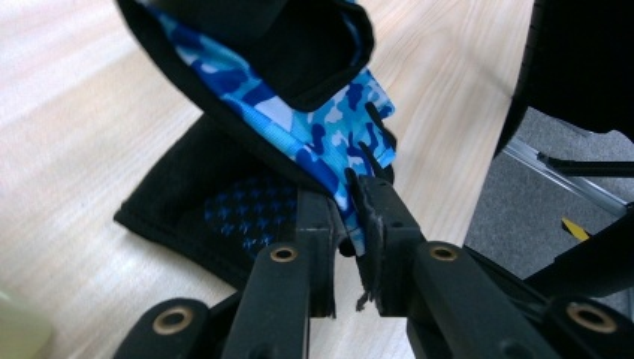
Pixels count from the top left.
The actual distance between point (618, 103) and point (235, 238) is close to 158.1 cm.
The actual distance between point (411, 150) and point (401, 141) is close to 0.8 cm.
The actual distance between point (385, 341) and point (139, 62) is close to 17.4 cm.
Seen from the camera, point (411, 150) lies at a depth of 17.8 cm.
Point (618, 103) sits 117.6 cm from the camera.
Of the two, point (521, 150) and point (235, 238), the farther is point (521, 150).
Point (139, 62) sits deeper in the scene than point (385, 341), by 3.8 cm.
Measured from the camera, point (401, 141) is 18.0 cm away.
